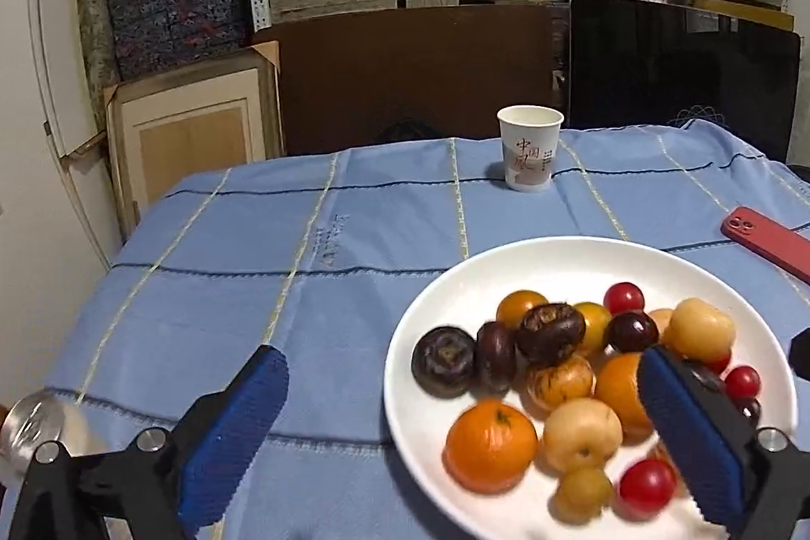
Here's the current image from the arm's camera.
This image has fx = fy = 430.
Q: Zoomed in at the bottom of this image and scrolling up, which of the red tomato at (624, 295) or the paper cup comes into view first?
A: The red tomato
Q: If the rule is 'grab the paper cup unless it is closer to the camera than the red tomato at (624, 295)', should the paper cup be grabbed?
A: Yes
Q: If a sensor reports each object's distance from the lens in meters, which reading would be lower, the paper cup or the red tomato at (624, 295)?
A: The red tomato
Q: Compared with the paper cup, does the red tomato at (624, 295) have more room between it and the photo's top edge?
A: Yes
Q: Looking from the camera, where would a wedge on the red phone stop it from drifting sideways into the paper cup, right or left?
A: Left
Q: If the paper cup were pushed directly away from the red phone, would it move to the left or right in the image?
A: Left
